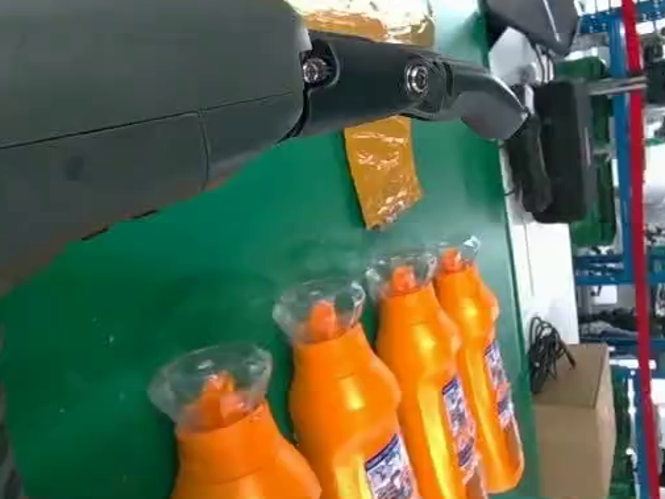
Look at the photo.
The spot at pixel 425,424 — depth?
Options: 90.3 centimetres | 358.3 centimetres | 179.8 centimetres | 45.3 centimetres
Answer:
45.3 centimetres
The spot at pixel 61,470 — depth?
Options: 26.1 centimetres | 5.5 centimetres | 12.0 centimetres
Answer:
26.1 centimetres
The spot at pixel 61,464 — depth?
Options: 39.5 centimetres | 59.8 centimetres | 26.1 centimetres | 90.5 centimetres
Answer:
26.1 centimetres
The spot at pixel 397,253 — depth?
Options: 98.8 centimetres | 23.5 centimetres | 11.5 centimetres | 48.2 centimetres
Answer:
48.2 centimetres
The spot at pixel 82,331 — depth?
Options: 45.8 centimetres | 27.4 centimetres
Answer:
27.4 centimetres
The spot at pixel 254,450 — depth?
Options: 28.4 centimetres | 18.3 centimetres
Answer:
28.4 centimetres
